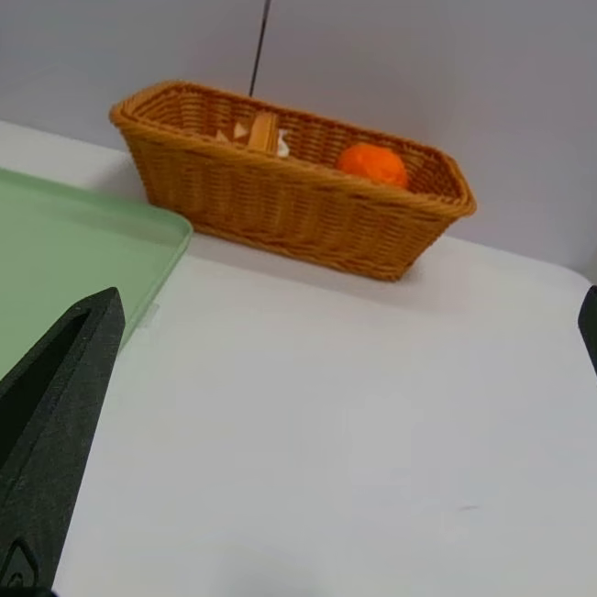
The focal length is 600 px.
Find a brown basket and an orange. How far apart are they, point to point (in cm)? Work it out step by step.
Brown basket: pixel (282, 205), depth ≈ 46.8 cm
Orange: pixel (369, 160), depth ≈ 52.2 cm
Offset across the image ≈ 9.1 cm
Depth offset = 52.2 - 46.8 = 5.4 cm
Straight-line distance = sqrt(offset across the image^2 + depth offset^2) = sqrt(9.1^2 + 5.4^2) = 10.6 cm
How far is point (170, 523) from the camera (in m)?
0.250
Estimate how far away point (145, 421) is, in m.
0.299
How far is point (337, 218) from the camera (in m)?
0.466
